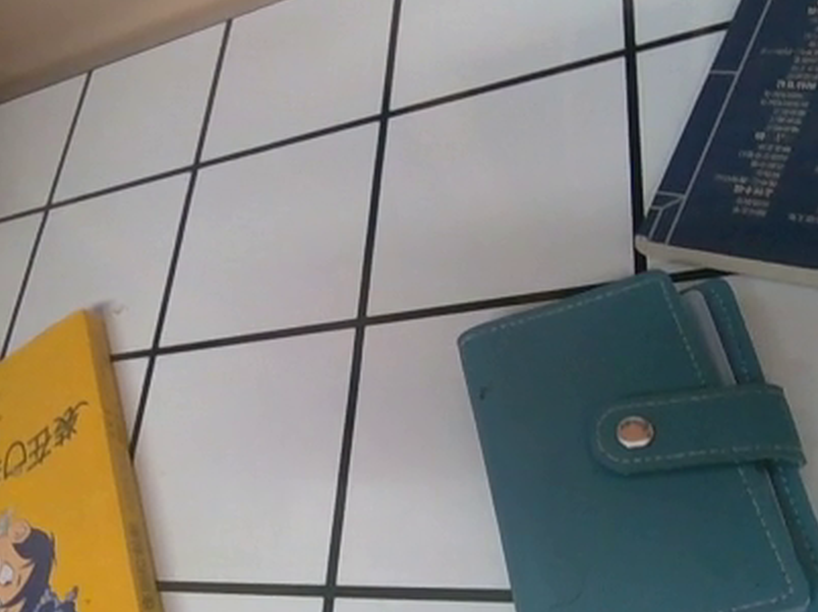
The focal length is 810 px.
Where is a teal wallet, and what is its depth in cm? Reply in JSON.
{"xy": [664, 491], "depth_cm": 21.1}
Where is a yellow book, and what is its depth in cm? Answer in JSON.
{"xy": [13, 592], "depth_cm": 30.8}
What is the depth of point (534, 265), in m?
0.277
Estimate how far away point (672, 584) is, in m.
0.202
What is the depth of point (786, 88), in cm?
25.0
